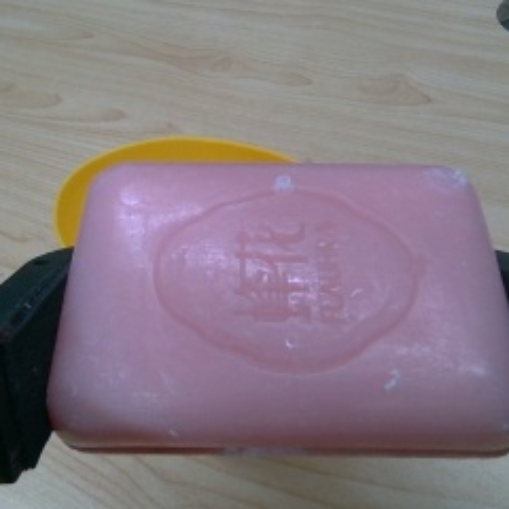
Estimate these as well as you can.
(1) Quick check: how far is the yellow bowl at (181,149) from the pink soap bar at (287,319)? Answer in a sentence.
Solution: The direct distance between the yellow bowl at (181,149) and the pink soap bar at (287,319) works out to 12.5 cm.
